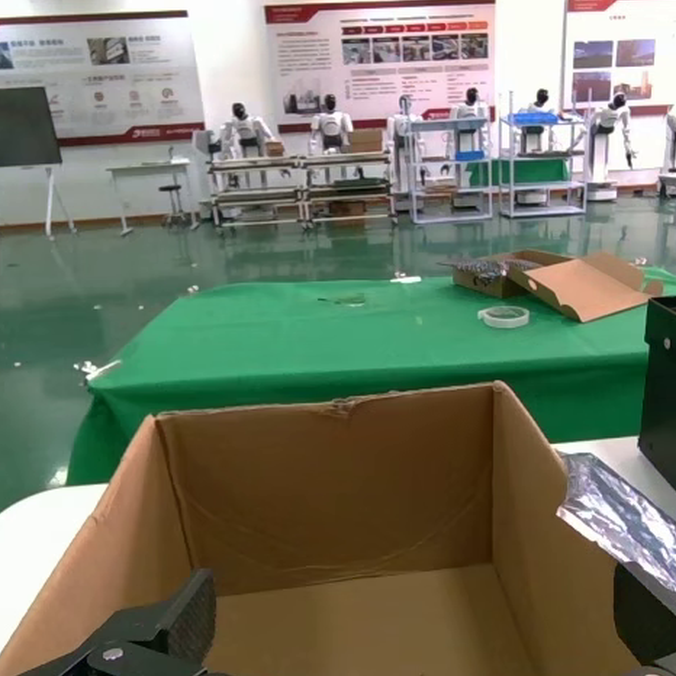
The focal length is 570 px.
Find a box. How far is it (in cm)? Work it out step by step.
Location: (588, 287)
Opposite edges: (455, 281), (661, 290)
Size in the image = √((661 - 455)² + (290 - 281)²) = 206 px
Actual size ≈ 43.7 cm
Depth = focal length · actual size / size in the image = 570 · 43.7 / 206 = 120.9 cm
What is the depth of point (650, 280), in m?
1.18
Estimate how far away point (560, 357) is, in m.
0.90
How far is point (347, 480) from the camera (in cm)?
41.0
